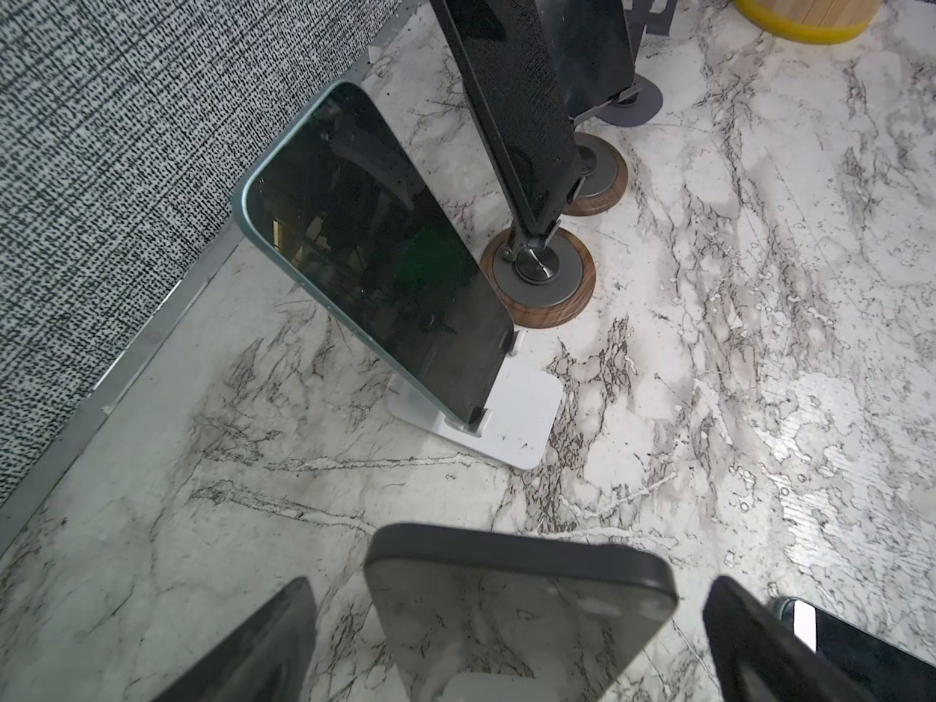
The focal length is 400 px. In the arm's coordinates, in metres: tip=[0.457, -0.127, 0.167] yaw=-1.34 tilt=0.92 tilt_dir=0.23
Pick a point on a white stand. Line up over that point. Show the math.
White stand: at (512, 432)
Going straight down, the gripper lands at: (504, 603)
Offset right in the image ≈ 0.006 m
Offset up in the image ≈ 0.088 m
Image right, in the arm's axes = (cos(yaw), sin(yaw)) = (cos(-1.34), sin(-1.34)) = (0.229, -0.973)
Image up, in the arm's axes = (-sin(yaw), cos(yaw)) = (0.973, 0.229)
Move = offset right · image right + offset up · image up = 0.006 · (0.229, -0.973) + 0.088 · (0.973, 0.229) = (0.087, 0.014) m
Target = tip + move = (0.457, -0.127) + (0.087, 0.014) = (0.544, -0.113) m
Distance to move = √(0.087² + 0.014²) = 0.088 m
Lined up before the move (within 0.02 m)? 0.088 ≥ 0.02, so no
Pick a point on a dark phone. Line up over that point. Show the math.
Dark phone: at (913, 687)
Going straight down, the gripper lands at: (504, 603)
Offset right in the image ≈ 0.221 m
Offset up in the image ≈ -0.047 m
Image right, in the arm's axes = (cos(yaw), sin(yaw)) = (cos(-1.34), sin(-1.34)) = (0.229, -0.973)
Image up, in the arm's axes = (-sin(yaw), cos(yaw)) = (0.973, 0.229)
Move = offset right · image right + offset up · image up = 0.221 · (0.229, -0.973) + (-0.047) · (0.973, 0.229) = (0.005, -0.226) m
Target = tip + move = (0.457, -0.127) + (0.005, -0.226) = (0.462, -0.353) m
Distance to move = √(0.005² + (-0.226)²) = 0.226 m
Lined up before the move (within 0.02 m)? 0.226 ≥ 0.02, so no
